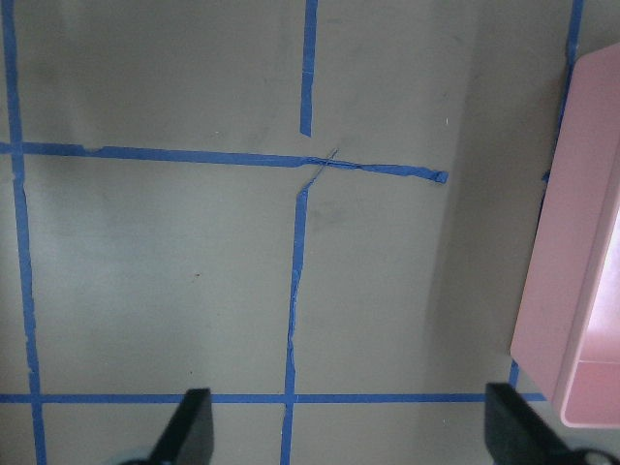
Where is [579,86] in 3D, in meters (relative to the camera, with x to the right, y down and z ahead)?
(0.238, -0.130, 0.396)

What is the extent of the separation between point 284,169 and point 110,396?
27.6 centimetres

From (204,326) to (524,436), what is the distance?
13.77 inches

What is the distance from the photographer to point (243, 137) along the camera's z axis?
0.39 m

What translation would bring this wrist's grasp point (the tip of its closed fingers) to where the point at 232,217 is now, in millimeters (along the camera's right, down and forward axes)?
(-84, -73, 247)

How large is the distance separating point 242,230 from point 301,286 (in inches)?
3.05

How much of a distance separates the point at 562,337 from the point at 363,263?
0.18 m

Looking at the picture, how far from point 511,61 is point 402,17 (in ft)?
0.35

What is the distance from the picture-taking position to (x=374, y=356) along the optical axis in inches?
17.80

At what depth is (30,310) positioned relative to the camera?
0.41m

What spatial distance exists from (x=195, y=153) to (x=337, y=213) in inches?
5.42

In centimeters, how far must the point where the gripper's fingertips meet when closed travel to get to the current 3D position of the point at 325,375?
30.3

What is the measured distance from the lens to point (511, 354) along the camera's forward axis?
461 millimetres

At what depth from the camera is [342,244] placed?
0.42 meters

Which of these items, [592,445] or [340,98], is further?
[592,445]

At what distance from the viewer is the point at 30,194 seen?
386mm

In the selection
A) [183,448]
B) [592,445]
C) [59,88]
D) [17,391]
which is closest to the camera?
[183,448]

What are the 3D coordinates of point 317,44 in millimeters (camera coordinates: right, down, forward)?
(5, -161, 382)

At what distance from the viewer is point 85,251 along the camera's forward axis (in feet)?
1.32

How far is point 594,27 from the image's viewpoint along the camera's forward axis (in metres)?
0.40

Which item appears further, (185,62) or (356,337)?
(356,337)

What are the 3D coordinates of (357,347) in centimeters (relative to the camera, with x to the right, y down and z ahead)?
(4.7, 11.3, 44.8)

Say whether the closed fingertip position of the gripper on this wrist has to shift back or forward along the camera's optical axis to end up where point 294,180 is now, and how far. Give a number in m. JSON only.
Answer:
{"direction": "forward", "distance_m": 0.245}

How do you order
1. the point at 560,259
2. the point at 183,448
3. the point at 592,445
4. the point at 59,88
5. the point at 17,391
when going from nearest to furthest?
the point at 183,448 → the point at 59,88 → the point at 560,259 → the point at 17,391 → the point at 592,445

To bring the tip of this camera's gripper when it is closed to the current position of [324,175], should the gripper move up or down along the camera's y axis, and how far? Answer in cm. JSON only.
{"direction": "up", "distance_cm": 11.0}

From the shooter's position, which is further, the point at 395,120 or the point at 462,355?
the point at 462,355

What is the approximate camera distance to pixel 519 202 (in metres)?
0.43
